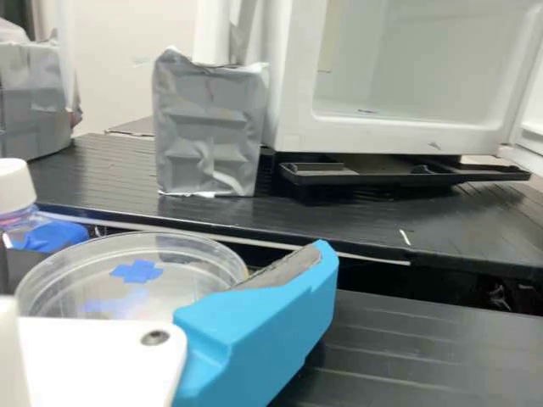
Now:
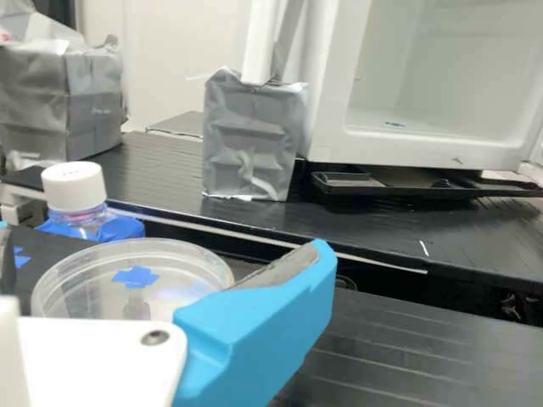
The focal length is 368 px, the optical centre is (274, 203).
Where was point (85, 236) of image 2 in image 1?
[9, 245]
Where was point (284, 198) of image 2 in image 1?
[251, 193]
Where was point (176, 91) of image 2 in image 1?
[144, 96]
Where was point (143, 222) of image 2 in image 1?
[86, 226]
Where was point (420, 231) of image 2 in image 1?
[399, 220]
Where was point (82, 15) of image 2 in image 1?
[40, 22]
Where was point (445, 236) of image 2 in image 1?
[427, 224]
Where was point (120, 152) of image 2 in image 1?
[70, 154]
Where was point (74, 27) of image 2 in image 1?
[32, 34]
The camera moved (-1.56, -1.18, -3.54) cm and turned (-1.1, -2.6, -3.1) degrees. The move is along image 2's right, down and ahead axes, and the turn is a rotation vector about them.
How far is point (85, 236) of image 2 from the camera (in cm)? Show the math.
In image 1: (9, 245)
Lens distortion: small
With the camera's turn undone = (9, 245) rotated by (1.1, 2.6, 3.1) degrees = (32, 223)
Parallax in x = 32 - 85 = -53 px
Pixels from centre = 32 - 274 = -242 px
Depth = (focal length · move right - pixels from centre · move ahead) / parallax = (368 · (-1.56) - (-242) · (-3.54)) / (-53) = (-574.08 - 856.68) / (-53) = -1430.76 / (-53) = 27.0 cm
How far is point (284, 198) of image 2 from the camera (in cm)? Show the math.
In image 1: (251, 193)
Lens distortion: small
With the camera's turn undone = (251, 193) rotated by (1.1, 2.6, 3.1) degrees = (268, 185)
Parallax in x = 268 - 284 = -16 px
Pixels from centre = 268 - 274 = -6 px
Depth = (focal length · move right - pixels from centre · move ahead) / parallax = (368 · (-1.56) - (-6) · (-3.54)) / (-16) = (-574.08 - 21.24) / (-16) = -595.32 / (-16) = 37.2 cm
